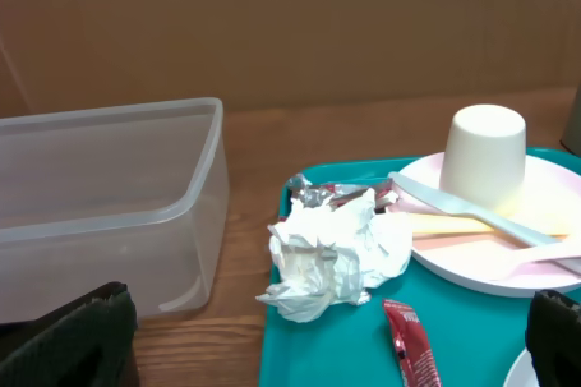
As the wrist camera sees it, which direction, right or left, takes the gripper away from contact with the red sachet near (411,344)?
Left
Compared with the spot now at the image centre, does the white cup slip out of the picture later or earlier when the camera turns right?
Later
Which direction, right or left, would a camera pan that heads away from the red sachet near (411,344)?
Left
